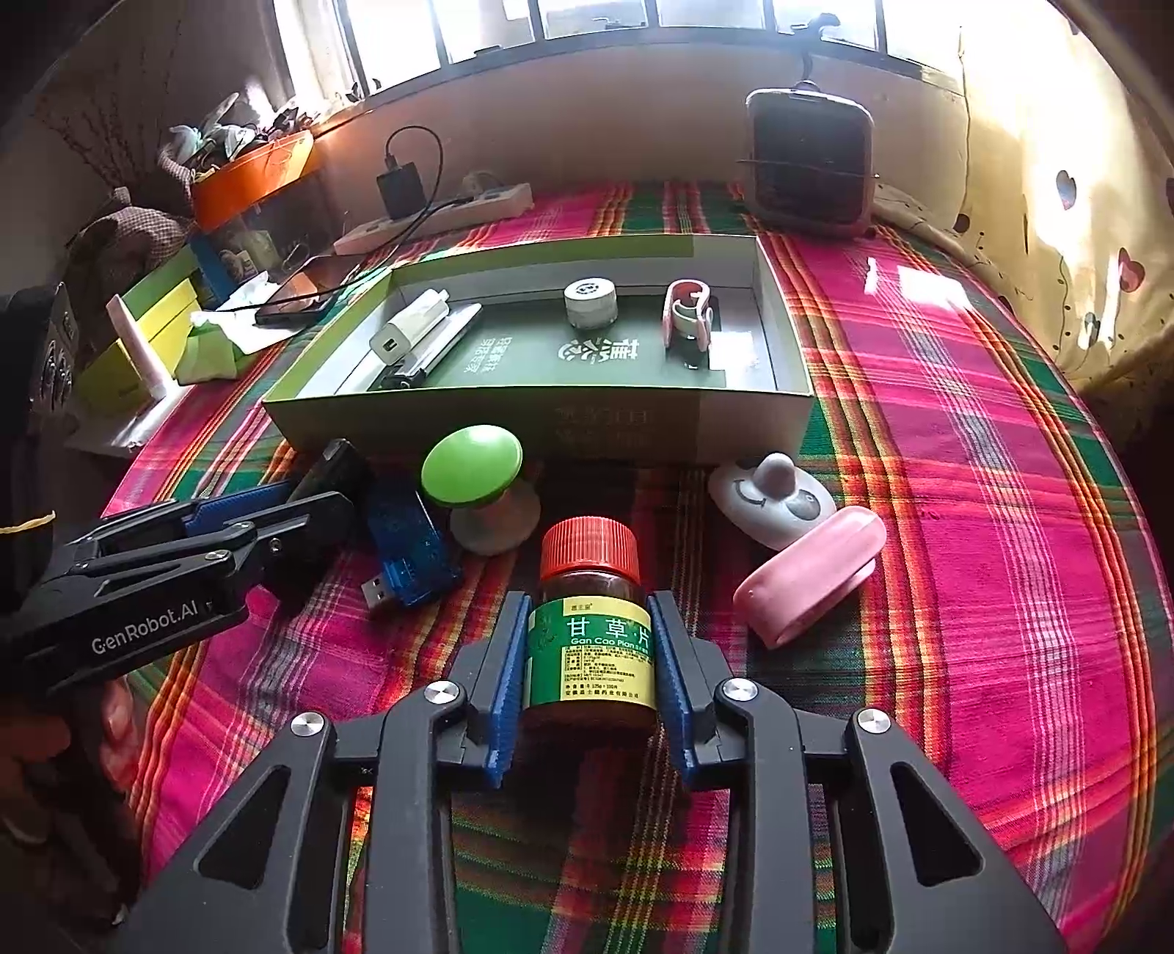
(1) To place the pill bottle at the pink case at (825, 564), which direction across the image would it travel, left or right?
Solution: Right
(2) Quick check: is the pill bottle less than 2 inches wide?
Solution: Yes
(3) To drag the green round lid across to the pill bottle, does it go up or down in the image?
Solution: Down
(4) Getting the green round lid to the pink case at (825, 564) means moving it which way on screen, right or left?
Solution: Right
